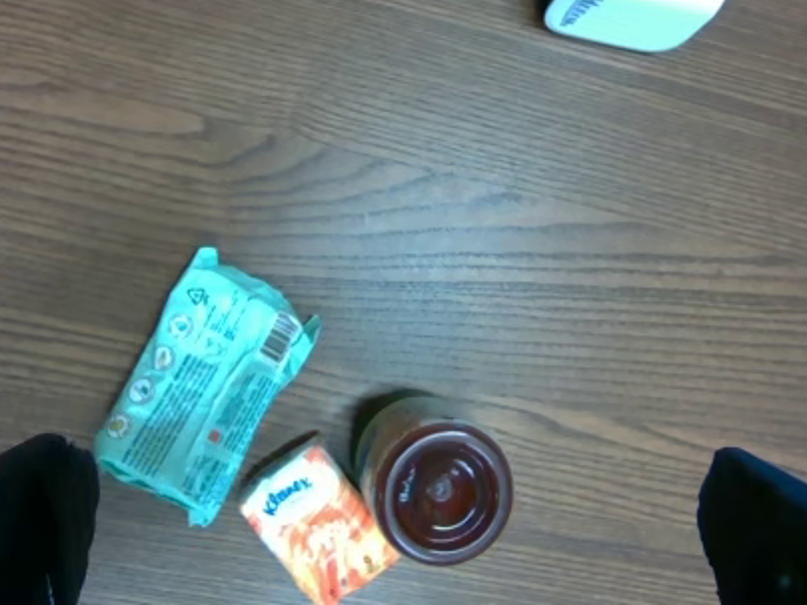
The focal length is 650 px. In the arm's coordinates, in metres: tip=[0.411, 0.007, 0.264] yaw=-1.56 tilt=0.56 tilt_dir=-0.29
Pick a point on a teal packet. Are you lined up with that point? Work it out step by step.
Teal packet: at (232, 342)
Going straight down, the gripper lands at: (301, 346)
Error right in the image ≈ -0.035 m
Error up in the image ≈ 0.001 m
Image right, in the arm's axes = (cos(yaw), sin(yaw)) = (cos(-1.56), sin(-1.56)) = (0.011, -1.000)
Image up, in the arm's axes = (-sin(yaw), cos(yaw)) = (1.000, 0.011)
Move = error right × image right + error up × image up = -0.035 × (0.011, -1.000) + 0.001 × (1.000, 0.011) = (0.001, 0.035) m
New position = tip + move = (0.411, 0.007) + (0.001, 0.035) = (0.412, 0.042) m
Length of the move = √(0.001² + 0.035²) = 0.035 m
Lined up (within 0.02 m)? 0.035 ≥ 0.02, so no
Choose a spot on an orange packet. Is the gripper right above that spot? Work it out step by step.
Orange packet: at (306, 514)
Going straight down, the gripper lands at: (301, 346)
Error right in the image ≈ 0.003 m
Error up in the image ≈ -0.084 m
Image right, in the arm's axes = (cos(yaw), sin(yaw)) = (cos(-1.56), sin(-1.56)) = (0.011, -1.000)
Image up, in the arm's axes = (-sin(yaw), cos(yaw)) = (1.000, 0.011)
Move = error right × image right + error up × image up = 0.003 × (0.011, -1.000) + (-0.084) × (1.000, 0.011) = (-0.084, -0.004) m
New position = tip + move = (0.411, 0.007) + (-0.084, -0.004) = (0.327, 0.003) m
Length of the move = √((-0.084)² + (-0.004)²) = 0.084 m
Lined up (within 0.02 m)? 0.084 ≥ 0.02, so no
